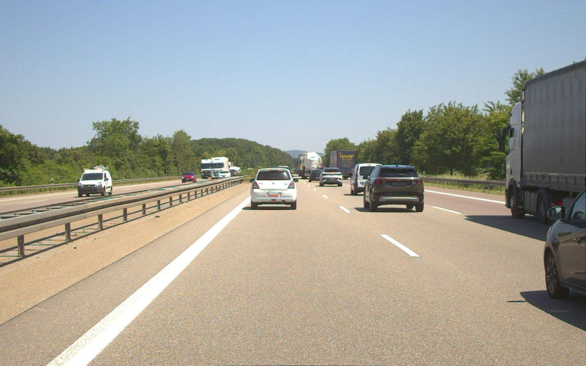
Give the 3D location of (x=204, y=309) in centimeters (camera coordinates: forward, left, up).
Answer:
(1133, 93, -140)

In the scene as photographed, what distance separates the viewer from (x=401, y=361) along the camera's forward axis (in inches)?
326

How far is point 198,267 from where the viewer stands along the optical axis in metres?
16.0

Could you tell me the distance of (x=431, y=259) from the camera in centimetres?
1761

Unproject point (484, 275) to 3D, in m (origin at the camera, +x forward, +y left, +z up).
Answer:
(14.99, -2.78, -1.37)

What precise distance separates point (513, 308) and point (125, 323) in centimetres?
421

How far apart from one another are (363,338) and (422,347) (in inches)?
25.5

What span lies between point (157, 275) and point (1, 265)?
3.16 metres

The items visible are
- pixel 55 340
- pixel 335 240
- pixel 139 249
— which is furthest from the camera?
pixel 335 240

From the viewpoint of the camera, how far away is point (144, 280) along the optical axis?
46.3 feet

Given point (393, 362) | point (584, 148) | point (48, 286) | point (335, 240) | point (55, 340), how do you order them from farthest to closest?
point (584, 148)
point (335, 240)
point (48, 286)
point (55, 340)
point (393, 362)

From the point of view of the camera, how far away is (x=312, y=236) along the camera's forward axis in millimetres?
22796

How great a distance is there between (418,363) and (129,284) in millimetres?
6392

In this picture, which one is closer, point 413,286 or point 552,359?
point 552,359

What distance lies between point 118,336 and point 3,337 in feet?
3.39

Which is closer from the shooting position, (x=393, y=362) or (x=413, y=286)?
(x=393, y=362)

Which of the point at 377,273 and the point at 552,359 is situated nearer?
the point at 552,359

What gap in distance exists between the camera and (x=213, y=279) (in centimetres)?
1436

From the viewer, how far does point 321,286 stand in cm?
1347

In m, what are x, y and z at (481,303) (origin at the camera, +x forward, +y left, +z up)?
(11.79, -2.14, -1.39)

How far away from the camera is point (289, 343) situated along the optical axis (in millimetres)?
9168

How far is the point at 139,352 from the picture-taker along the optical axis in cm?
870

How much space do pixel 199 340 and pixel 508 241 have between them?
13653 mm
